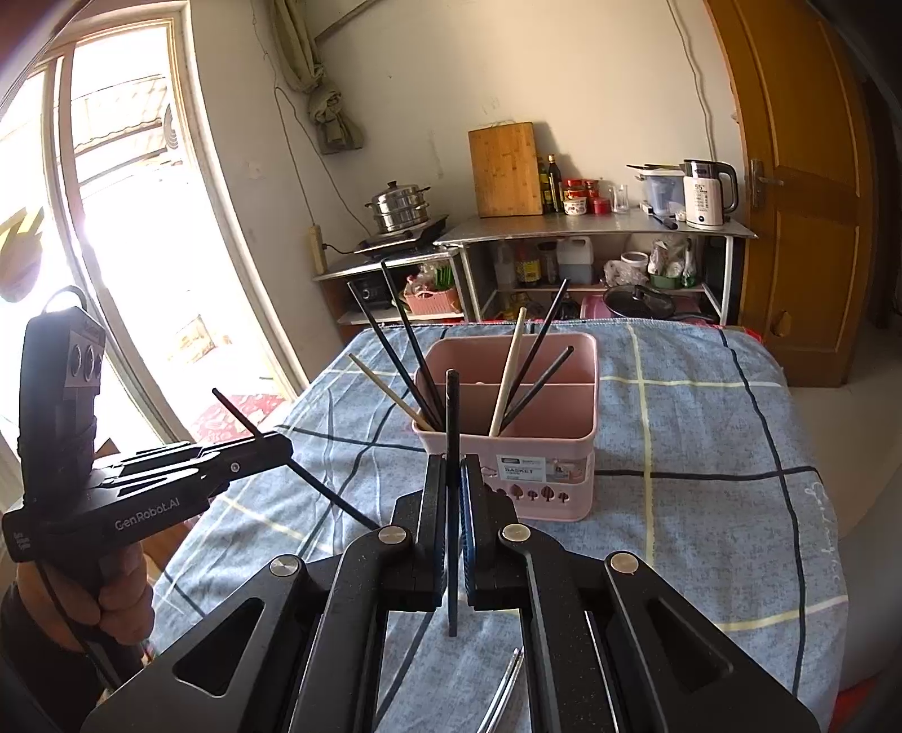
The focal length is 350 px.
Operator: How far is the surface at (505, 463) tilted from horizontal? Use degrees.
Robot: 87 degrees.
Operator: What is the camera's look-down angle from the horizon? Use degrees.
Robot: 32 degrees.
